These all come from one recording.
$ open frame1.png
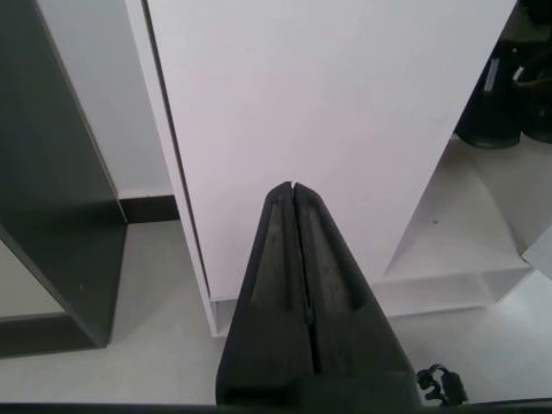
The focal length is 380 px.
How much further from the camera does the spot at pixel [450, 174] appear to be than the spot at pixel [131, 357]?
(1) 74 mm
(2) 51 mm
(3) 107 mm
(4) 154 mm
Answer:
1
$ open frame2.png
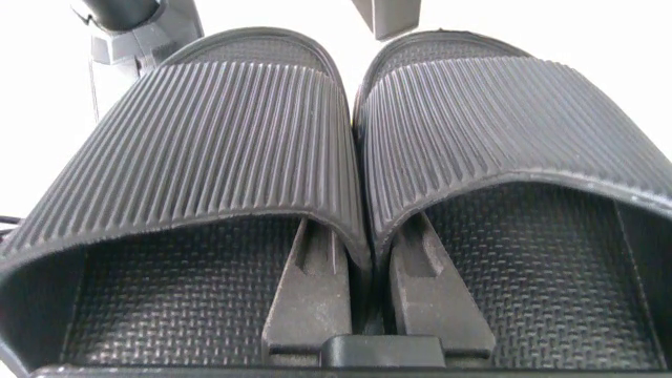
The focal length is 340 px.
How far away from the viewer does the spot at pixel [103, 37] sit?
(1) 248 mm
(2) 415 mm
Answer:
2
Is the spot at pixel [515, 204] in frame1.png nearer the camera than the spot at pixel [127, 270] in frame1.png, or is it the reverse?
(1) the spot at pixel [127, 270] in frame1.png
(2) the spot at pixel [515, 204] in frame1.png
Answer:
2
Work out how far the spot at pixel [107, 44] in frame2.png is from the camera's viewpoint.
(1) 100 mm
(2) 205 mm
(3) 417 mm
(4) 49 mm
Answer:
3
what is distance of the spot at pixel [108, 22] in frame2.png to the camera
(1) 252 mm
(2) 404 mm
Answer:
2
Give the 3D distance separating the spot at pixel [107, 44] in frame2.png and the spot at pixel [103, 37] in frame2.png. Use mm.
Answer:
9 mm
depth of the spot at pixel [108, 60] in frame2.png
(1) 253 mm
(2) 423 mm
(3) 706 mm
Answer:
2
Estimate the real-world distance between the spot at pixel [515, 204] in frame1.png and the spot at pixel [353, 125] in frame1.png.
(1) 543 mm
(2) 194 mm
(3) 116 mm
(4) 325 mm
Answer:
4
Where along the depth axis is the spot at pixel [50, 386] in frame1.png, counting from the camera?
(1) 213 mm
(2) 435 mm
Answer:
2
